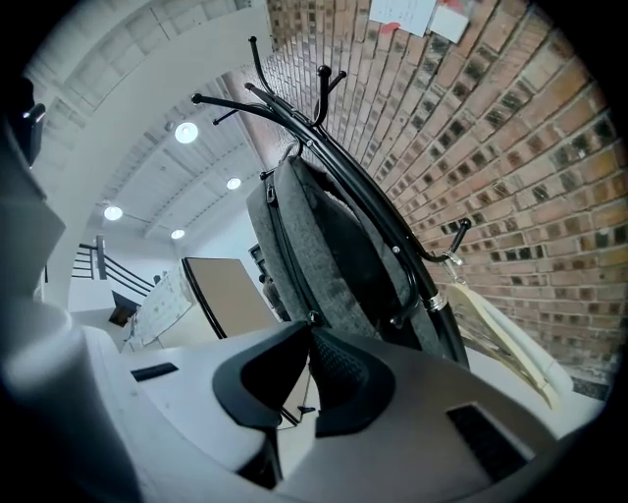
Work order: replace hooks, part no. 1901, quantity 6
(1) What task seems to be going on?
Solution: The gripper seems to be handling a bag on a rack, either hanging it up or taking it down.
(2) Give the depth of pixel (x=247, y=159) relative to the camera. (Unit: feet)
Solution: ~13.9 feet
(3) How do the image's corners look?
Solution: Dark, with a rounded fisheye edge
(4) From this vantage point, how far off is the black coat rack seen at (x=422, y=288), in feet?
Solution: ~0.7 feet
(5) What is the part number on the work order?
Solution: Part no. 1901
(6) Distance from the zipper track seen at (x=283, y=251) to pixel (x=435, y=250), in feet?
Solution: ~2.9 feet
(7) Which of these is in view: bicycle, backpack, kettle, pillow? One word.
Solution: Backpack
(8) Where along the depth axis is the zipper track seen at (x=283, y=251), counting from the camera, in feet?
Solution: ~0.4 feet
